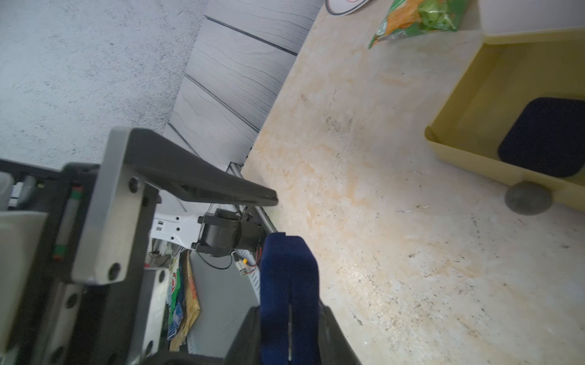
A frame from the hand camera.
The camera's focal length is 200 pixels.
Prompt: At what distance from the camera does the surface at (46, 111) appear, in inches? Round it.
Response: 19 in.

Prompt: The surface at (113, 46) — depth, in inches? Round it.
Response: 19 in.

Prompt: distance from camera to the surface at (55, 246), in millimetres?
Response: 81 mm.

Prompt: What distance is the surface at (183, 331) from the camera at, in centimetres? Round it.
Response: 65 cm.

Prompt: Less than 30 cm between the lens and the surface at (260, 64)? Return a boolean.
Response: False

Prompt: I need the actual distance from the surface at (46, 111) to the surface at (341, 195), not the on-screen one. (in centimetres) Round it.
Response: 69 cm.

